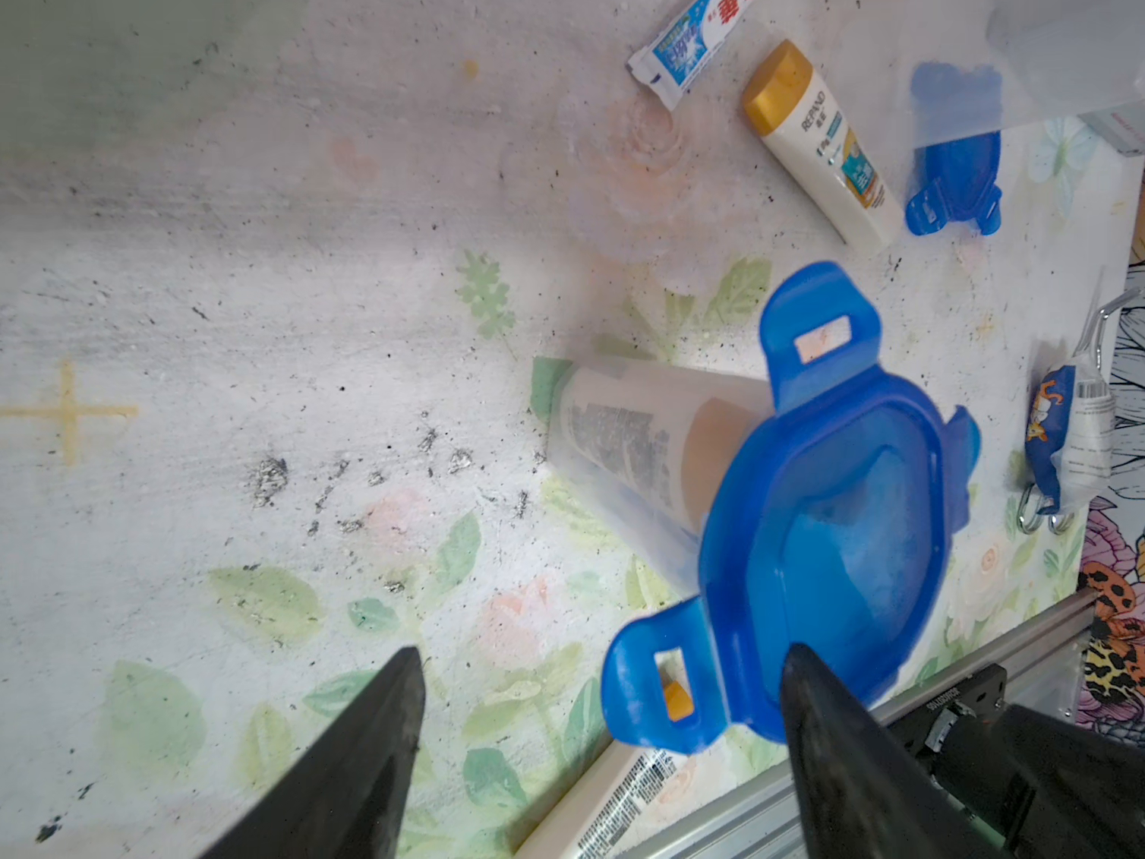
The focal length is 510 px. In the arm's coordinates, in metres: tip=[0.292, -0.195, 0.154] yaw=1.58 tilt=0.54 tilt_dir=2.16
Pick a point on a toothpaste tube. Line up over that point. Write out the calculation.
Toothpaste tube: at (673, 59)
Spot straight below the gripper: (458, 455)
Error right in the picture ≈ 0.105 m
Error up in the picture ≈ 0.165 m
Picture right, in the arm's axes = (cos(yaw), sin(yaw)) = (cos(1.58), sin(1.58)) = (-0.009, 1.000)
Picture up, in the arm's axes = (-sin(yaw), cos(yaw)) = (-1.000, -0.009)
Move = error right · picture right + error up · picture up = 0.105 · (-0.009, 1.000) + 0.165 · (-1.000, -0.009) = (-0.166, 0.104) m
New position = tip + move = (0.292, -0.195) + (-0.166, 0.104) = (0.126, -0.091) m
Length of the move = √((-0.166)² + 0.104²) = 0.196 m
Lined up to begin with (within 0.02 m)? 0.196 ≥ 0.02, so no
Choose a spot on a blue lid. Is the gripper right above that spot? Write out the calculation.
Blue lid: at (840, 509)
Spot straight below the gripper: (458, 455)
Error right in the picture ≈ 0.065 m
Error up in the picture ≈ 0.017 m, ignoring height (the point only appears below the landing spot because of the viewpoint)
Picture right, in the arm's axes = (cos(yaw), sin(yaw)) = (cos(1.58), sin(1.58)) = (-0.009, 1.000)
Picture up, in the arm's axes = (-sin(yaw), cos(yaw)) = (-1.000, -0.009)
Move = error right · picture right + error up · picture up = 0.065 · (-0.009, 1.000) + 0.017 · (-1.000, -0.009) = (-0.018, 0.065) m
New position = tip + move = (0.292, -0.195) + (-0.018, 0.065) = (0.274, -0.130) m
Length of the move = √((-0.018)² + 0.065²) = 0.067 m
Lined up (within 0.02 m)? 0.067 ≥ 0.02, so no
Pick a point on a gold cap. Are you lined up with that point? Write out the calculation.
Gold cap: at (779, 82)
Spot straight below the gripper: (458, 455)
Error right in the picture ≈ 0.160 m
Error up in the picture ≈ 0.162 m
Picture right, in the arm's axes = (cos(yaw), sin(yaw)) = (cos(1.58), sin(1.58)) = (-0.009, 1.000)
Picture up, in the arm's axes = (-sin(yaw), cos(yaw)) = (-1.000, -0.009)
Move = error right · picture right + error up · picture up = 0.160 · (-0.009, 1.000) + 0.162 · (-1.000, -0.009) = (-0.163, 0.159) m
New position = tip + move = (0.292, -0.195) + (-0.163, 0.159) = (0.129, -0.036) m
Length of the move = √((-0.163)² + 0.159²) = 0.228 m
Lined up (within 0.02 m)? 0.228 ≥ 0.02, so no
